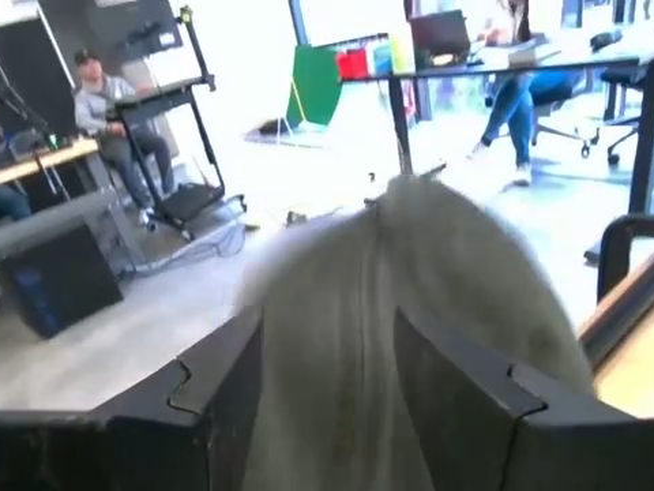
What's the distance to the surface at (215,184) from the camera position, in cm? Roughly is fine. 332
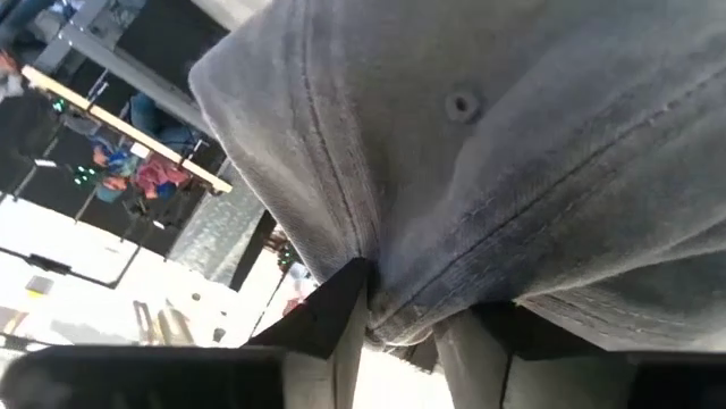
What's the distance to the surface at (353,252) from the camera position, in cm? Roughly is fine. 11
